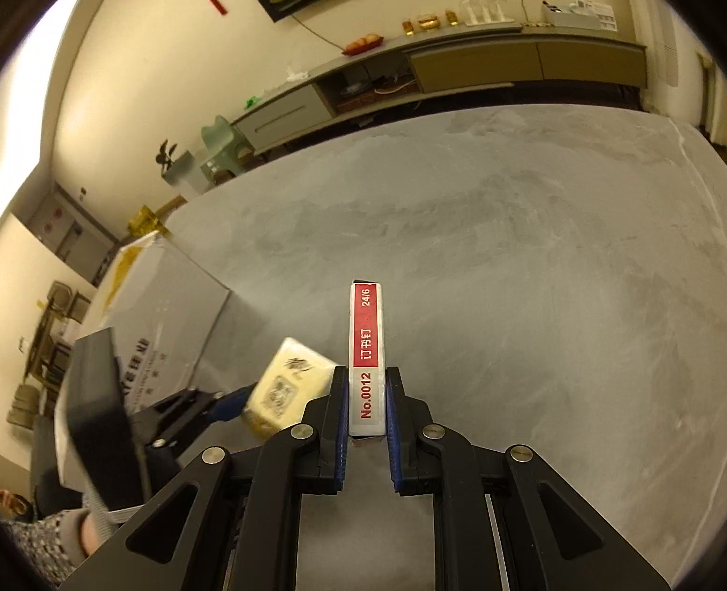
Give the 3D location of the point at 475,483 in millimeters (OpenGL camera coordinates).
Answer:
(26, -44, -54)

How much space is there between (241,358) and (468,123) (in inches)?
14.45

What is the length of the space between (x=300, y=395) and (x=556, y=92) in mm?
1474

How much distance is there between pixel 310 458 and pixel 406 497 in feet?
0.334

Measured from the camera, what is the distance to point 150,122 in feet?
5.240

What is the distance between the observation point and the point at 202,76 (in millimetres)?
1286

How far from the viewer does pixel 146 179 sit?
2243 millimetres

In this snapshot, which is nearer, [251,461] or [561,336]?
[251,461]

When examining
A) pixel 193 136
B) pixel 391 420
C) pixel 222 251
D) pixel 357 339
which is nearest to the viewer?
pixel 391 420

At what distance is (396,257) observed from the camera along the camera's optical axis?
0.749 ft

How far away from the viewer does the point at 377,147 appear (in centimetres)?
34.3

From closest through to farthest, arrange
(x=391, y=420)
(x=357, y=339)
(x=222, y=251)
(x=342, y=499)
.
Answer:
(x=391, y=420) → (x=357, y=339) → (x=342, y=499) → (x=222, y=251)

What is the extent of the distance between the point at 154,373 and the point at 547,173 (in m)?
0.434

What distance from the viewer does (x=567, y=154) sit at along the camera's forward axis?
0.204 metres

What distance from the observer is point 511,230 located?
194 mm

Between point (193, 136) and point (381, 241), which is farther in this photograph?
point (193, 136)

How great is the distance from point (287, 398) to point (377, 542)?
10.9 centimetres

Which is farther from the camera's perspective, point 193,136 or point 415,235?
point 193,136

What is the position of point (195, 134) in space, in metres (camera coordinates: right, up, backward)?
(-1.328, 1.279, -1.746)

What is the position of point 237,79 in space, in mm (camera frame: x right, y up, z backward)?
(-804, 1382, -1333)

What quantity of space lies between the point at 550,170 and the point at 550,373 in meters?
0.186

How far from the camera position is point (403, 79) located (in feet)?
3.601

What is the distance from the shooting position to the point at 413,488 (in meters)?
0.062
